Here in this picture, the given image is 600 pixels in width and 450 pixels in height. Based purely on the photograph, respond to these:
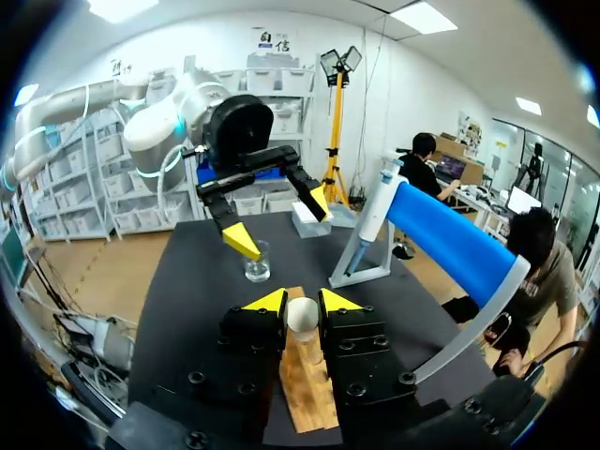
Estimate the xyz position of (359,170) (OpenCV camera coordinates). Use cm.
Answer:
(77.9, -68.7, 264.9)

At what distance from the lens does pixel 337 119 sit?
1.662m

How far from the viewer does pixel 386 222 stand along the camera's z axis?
390mm

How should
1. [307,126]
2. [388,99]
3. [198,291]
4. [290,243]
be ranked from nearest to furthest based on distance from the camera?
1. [198,291]
2. [290,243]
3. [307,126]
4. [388,99]

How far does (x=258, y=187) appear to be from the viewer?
6.954 ft

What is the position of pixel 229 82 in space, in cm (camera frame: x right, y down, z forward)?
(-67.4, -122.8, 138.5)

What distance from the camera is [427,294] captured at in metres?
0.402

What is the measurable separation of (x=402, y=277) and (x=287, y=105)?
61.50 inches

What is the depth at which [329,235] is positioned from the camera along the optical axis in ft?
2.072

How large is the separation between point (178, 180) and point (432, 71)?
3.857 metres

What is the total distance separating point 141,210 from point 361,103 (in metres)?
2.912

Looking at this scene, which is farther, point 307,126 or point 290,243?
point 307,126

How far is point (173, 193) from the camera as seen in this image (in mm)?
1904

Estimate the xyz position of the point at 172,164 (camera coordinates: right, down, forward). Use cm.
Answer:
(-23.9, -9.9, 29.1)

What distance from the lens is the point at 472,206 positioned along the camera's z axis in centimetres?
118.5

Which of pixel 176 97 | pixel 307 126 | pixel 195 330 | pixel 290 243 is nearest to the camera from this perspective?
pixel 176 97

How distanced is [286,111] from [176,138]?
59.00 inches

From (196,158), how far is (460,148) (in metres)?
4.118

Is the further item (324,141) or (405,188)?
(324,141)

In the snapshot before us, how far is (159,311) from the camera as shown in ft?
1.042

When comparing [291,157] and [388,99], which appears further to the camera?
[388,99]

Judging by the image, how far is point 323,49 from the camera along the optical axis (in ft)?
5.693

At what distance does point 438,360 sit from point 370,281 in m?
0.297
